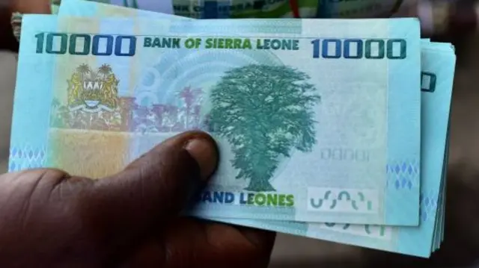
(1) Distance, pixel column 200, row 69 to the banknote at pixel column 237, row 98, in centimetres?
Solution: 1.8 centimetres
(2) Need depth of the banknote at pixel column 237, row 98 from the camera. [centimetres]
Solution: 36.4 centimetres
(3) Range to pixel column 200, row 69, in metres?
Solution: 0.367 metres
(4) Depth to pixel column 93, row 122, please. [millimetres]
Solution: 367 millimetres
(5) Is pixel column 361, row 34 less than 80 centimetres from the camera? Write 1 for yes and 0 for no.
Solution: 1
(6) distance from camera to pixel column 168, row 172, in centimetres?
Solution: 32.5 centimetres
